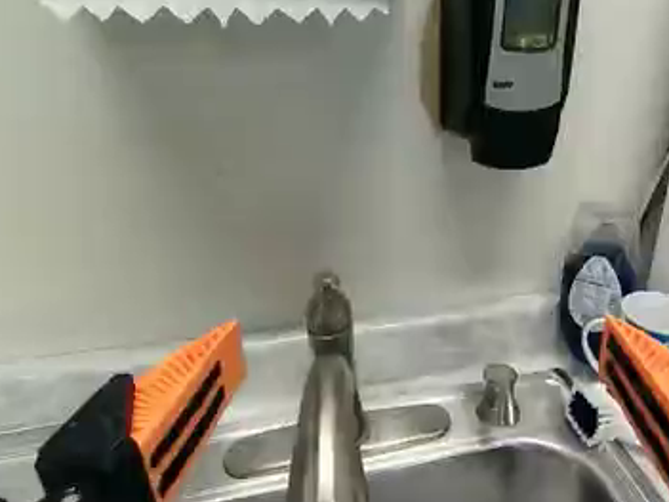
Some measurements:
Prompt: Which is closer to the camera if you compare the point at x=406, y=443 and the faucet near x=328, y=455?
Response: the faucet near x=328, y=455

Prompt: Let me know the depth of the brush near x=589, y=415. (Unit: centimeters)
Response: roughly 48 centimeters

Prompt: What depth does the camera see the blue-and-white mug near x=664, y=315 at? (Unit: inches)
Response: roughly 18 inches

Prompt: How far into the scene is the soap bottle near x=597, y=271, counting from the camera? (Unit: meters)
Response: roughly 0.52 meters

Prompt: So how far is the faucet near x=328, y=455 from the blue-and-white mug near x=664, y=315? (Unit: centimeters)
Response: roughly 41 centimeters

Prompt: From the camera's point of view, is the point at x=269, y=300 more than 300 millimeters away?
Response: yes

